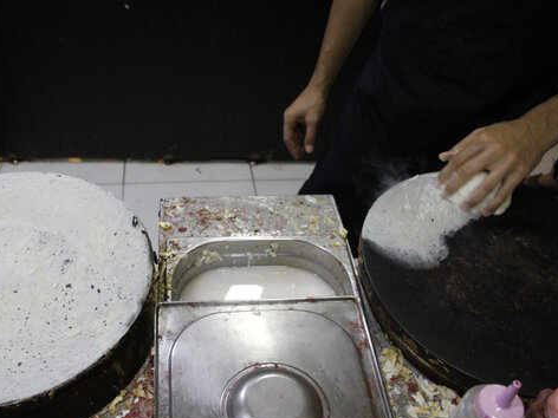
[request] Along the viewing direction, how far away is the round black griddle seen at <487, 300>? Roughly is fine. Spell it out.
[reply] eight hundred sixty-five millimetres
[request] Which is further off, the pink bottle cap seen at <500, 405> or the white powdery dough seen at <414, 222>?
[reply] the white powdery dough
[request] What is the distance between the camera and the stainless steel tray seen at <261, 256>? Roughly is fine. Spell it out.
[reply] one thousand thirty-seven millimetres
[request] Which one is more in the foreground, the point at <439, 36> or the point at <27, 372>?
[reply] the point at <27, 372>
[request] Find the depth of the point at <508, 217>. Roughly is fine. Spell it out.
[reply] nine hundred seventy-two millimetres
